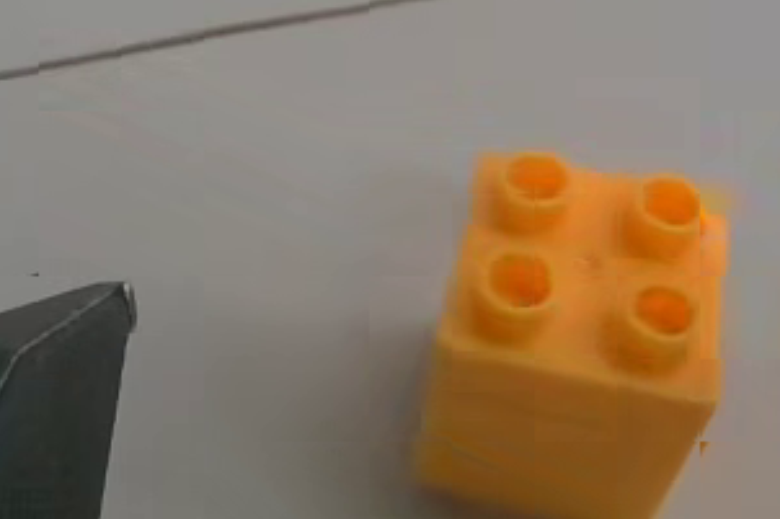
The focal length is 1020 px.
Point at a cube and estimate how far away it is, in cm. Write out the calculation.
Pixel: (574, 347)
Endpoints: (443, 314), (721, 373)
Size in pixels = √((721 − 443)² + (373 − 314)²) = 284 px
Physical size ≈ 2.9 cm
Distance = focal length × physical size ÷ size in pixels = 1020 × 2.9 ÷ 284 = 10.4 cm
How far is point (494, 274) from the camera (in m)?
0.110
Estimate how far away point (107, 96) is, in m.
0.172
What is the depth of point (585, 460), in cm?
11.4
